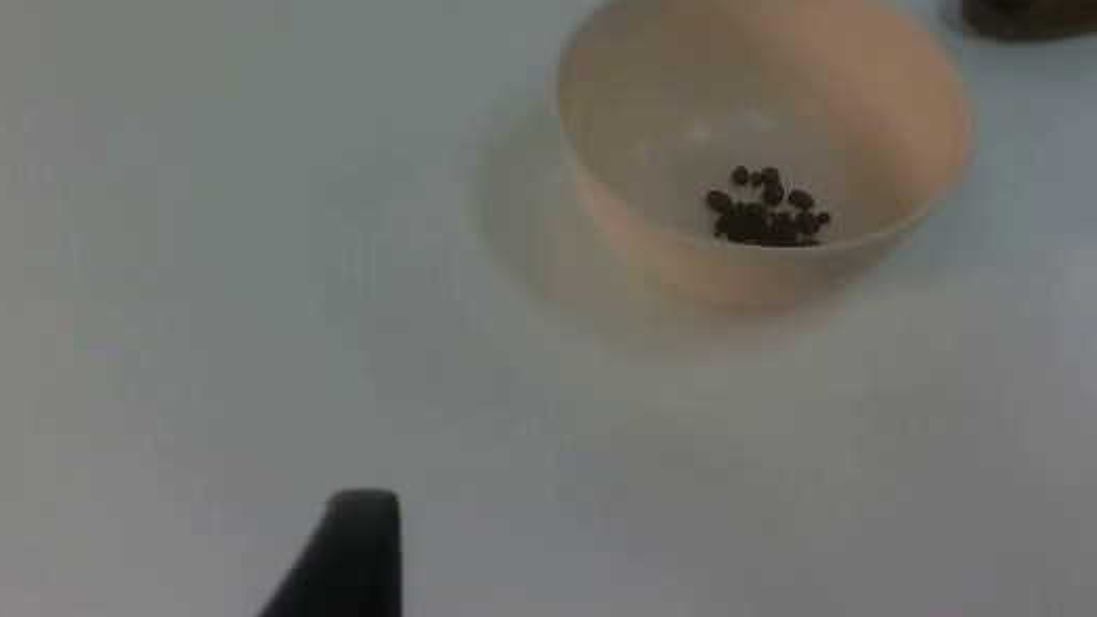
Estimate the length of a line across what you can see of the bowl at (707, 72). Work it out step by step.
Actual size ~ 14.4 cm
Opposite edges: (570, 170), (963, 92)
Apparent size = sqrt((963 - 570)**2 + (170 - 92)**2) = 401 px
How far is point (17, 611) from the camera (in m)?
0.412
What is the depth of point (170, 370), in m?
0.471
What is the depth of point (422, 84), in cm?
56.5
